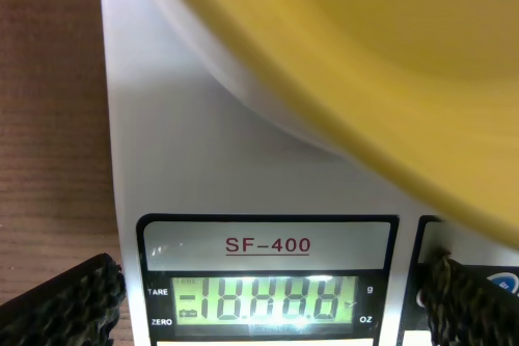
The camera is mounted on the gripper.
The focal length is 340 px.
Input: Which way should you move, and how far in each direction, so you point directly at the scale @ (276, 242)?
Output: 0.1 cm right and 1.4 cm up to line up with the scale @ (276, 242).
Input: Tell me the distance between the camera and the scale @ (276, 242).
Output: 8.9 cm from the camera.
